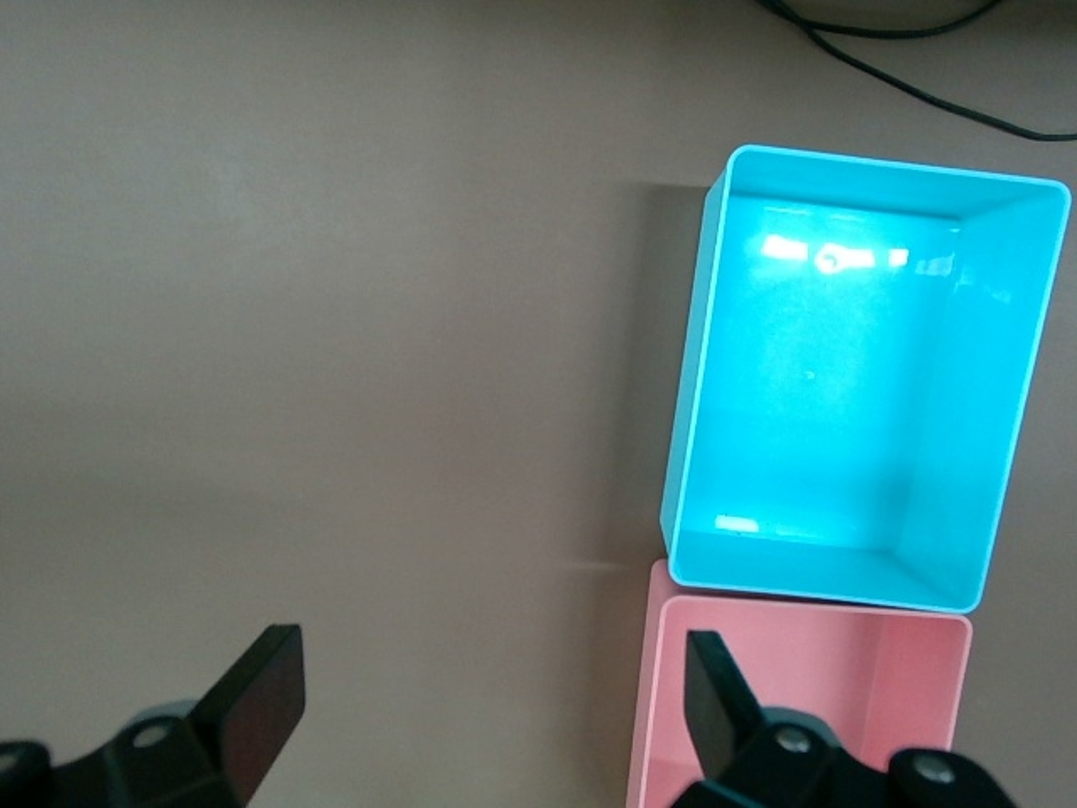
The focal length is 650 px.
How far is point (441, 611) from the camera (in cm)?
60.4
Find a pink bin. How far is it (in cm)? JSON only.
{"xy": [880, 672], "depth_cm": 60.6}
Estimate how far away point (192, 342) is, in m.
0.569
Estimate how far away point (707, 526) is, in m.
0.596
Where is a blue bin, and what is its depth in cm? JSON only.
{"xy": [869, 293], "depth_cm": 56.4}
